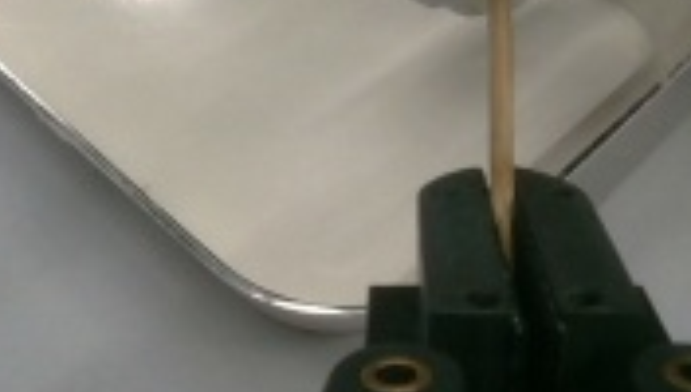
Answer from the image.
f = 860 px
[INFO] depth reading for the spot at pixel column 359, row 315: 14.7 cm
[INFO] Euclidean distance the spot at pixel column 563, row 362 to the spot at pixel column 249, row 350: 9.2 cm
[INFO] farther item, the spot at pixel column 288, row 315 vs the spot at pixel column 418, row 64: the spot at pixel column 418, row 64
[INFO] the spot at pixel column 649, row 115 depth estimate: 20.7 cm
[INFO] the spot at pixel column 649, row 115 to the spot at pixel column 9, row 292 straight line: 15.0 cm
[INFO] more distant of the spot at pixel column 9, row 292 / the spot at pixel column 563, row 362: the spot at pixel column 9, row 292
